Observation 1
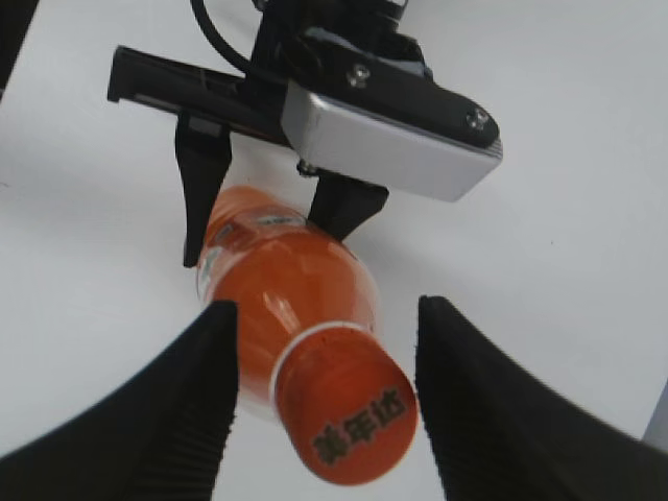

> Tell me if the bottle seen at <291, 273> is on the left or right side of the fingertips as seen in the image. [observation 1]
Left
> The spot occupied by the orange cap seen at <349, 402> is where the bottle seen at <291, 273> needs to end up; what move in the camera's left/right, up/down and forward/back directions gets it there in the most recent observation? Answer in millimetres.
Right: 15 millimeters; down: 24 millimeters; back: 36 millimeters
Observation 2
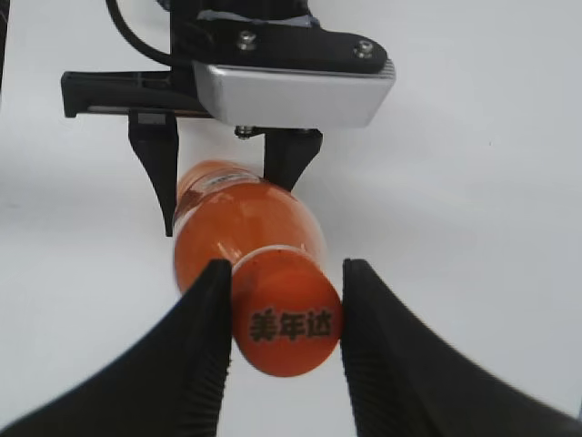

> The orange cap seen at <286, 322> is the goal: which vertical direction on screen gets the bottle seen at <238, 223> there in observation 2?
Down
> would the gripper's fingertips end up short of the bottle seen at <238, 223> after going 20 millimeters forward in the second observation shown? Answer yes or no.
Yes
